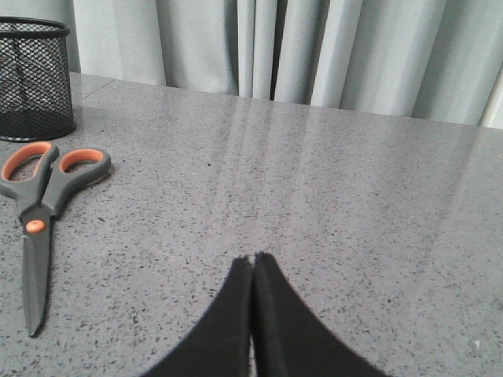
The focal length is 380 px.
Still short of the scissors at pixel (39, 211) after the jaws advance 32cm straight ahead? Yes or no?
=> no
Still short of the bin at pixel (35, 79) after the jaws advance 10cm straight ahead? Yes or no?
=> yes
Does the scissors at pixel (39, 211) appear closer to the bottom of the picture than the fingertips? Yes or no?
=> No.
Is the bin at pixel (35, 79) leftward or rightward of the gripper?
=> To reach the bin at pixel (35, 79), the hand has to go left.
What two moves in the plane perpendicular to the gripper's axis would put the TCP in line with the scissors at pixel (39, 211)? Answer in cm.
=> To center the scissors at pixel (39, 211) on the tool axis, the gripper moves 14cm left and 4cm down.
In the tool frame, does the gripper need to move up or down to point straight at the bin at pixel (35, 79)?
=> To aim directly at the bin at pixel (35, 79), the end effector must shift, in its own frame, up.
